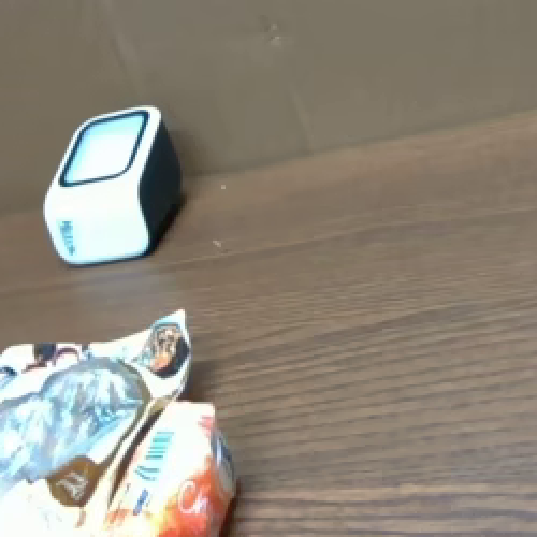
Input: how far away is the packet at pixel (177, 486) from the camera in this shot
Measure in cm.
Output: 28.3 centimeters
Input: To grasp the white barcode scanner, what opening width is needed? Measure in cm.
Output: 11.5 centimeters
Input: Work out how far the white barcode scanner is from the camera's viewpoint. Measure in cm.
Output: 55.5 centimeters
